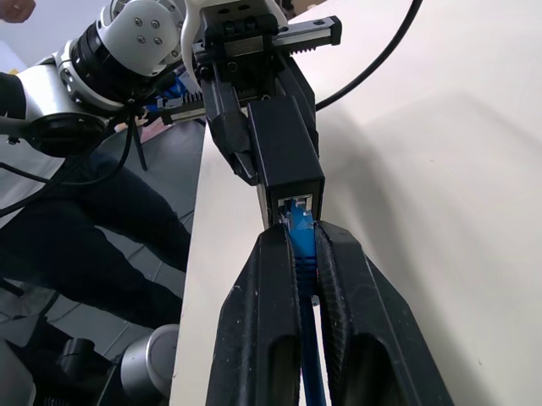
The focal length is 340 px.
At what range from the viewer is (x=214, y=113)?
13.0cm

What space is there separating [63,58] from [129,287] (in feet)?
2.108

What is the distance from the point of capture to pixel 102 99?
10.52 inches

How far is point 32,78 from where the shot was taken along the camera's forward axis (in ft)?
0.848

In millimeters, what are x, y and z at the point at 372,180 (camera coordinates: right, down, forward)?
(78, -16, 249)

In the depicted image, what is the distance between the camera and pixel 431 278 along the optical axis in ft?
0.610

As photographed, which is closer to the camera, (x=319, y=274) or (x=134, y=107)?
(x=319, y=274)

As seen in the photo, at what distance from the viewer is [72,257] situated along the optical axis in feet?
2.251

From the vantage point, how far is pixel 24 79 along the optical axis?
257 millimetres

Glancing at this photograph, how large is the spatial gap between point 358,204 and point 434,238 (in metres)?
0.057

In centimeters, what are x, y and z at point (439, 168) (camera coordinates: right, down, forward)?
(11.9, -2.3, 23.0)

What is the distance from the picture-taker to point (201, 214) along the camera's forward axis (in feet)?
1.043

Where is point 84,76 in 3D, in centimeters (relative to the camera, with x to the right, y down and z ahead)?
(-13.9, -9.5, 25.4)

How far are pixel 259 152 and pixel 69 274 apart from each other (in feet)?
2.420

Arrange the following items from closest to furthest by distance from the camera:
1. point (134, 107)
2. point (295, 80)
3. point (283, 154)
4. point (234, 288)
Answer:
1. point (234, 288)
2. point (283, 154)
3. point (295, 80)
4. point (134, 107)

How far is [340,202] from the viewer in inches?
9.83

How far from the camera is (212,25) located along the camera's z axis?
0.463 feet

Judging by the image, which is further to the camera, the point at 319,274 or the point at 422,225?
the point at 422,225

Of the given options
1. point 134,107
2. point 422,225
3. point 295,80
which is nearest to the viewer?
point 295,80

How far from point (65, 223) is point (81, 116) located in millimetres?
484

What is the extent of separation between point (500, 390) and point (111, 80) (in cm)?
30.1

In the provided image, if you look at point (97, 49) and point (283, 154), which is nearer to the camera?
point (283, 154)

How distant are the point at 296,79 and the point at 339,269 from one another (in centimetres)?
10.4
